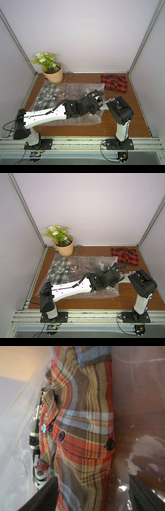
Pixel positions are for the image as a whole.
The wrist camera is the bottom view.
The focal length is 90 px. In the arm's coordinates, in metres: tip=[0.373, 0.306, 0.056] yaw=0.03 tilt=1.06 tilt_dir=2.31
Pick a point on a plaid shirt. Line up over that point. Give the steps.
Plaid shirt: pixel (83, 431)
Going straight down, the gripper lands at: (90, 482)
Gap right in the image ~ 0.006 m, ignoring height (the point only appears left of the landing spot because of the viewpoint)
Gap up in the image ~ 0.046 m
Image right, in the arm's axes = (cos(yaw), sin(yaw)) = (cos(0.03), sin(0.03)) = (1.000, 0.030)
Image up, in the arm's axes = (-sin(yaw), cos(yaw)) = (-0.030, 1.000)
Move = gap right * image right + gap up * image up = 0.006 * (1.000, 0.030) + 0.046 * (-0.030, 1.000) = (0.005, 0.046) m
Target = tip + move = (0.373, 0.306) + (0.005, 0.046) = (0.378, 0.352) m
Length of the move = sqrt(0.005**2 + 0.046**2) = 0.046 m
Lined up already (within 0.02 m)? 0.046 >= 0.02, so no
